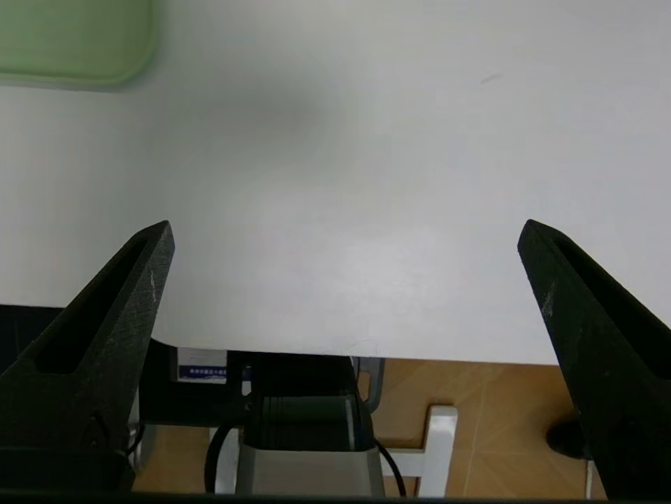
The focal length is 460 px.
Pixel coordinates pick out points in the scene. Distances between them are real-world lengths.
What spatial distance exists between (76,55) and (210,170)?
0.10 metres

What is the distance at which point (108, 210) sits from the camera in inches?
11.06

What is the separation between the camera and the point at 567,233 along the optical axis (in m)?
0.31

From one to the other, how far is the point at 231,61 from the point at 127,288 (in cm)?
21.8

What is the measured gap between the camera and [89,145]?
0.27m

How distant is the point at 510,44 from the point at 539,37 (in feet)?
0.06

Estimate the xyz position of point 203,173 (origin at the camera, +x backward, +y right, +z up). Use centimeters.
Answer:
(-28.2, -8.3, 5.0)

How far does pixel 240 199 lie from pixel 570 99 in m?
0.22

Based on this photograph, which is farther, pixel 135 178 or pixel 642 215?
pixel 642 215

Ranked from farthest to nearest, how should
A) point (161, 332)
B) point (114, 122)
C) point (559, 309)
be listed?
point (161, 332) > point (114, 122) > point (559, 309)

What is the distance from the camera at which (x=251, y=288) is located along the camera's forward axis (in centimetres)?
30.1

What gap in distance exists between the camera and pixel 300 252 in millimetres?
298

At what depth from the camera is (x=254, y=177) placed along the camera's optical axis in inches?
11.22

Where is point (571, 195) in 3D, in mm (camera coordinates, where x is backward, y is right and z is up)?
(-306, 154, 37)

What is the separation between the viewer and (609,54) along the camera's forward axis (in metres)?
0.29

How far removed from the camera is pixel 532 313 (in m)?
0.32

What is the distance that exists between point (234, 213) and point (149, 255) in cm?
19.1

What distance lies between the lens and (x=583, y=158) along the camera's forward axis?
302mm

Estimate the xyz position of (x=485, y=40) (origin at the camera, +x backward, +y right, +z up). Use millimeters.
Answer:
(-281, 90, 128)

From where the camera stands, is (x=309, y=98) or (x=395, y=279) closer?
(x=309, y=98)

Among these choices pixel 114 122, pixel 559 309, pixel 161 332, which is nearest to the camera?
pixel 559 309

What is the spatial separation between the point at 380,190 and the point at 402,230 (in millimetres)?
30
